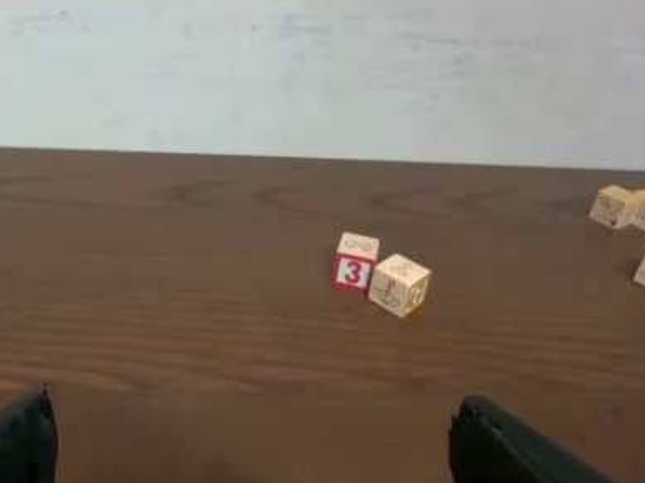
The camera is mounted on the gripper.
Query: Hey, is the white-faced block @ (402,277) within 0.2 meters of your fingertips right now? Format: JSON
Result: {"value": false}
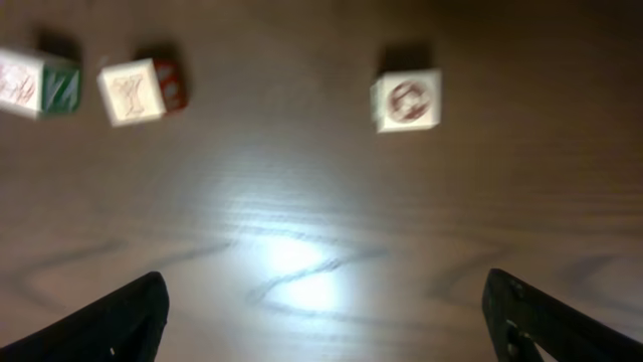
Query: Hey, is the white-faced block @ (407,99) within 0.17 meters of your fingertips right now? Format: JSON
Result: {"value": true}
